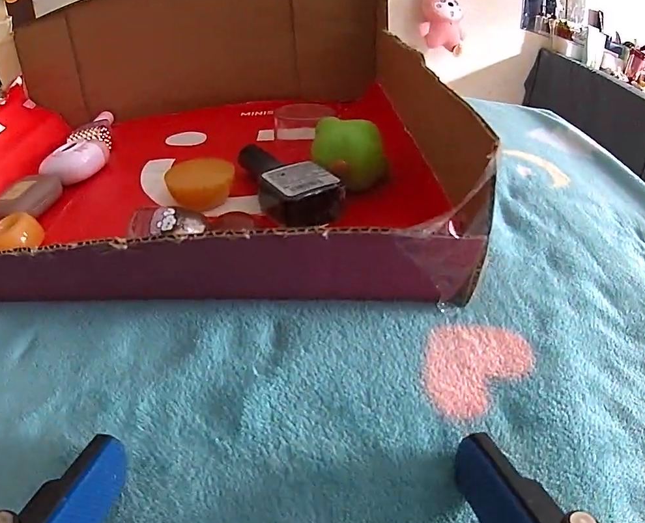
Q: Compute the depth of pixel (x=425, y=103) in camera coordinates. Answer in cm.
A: 18.5 centimeters from the camera.
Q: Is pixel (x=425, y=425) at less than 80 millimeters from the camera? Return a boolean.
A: false
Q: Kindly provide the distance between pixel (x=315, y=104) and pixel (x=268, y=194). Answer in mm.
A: Somewhere around 163 millimeters.
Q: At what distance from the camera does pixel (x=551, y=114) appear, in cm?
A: Its depth is about 41.3 centimeters.
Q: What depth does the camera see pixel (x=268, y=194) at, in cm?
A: 18.7 centimeters, roughly.
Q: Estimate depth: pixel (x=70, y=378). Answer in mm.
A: The camera is 124 millimeters from pixel (x=70, y=378).
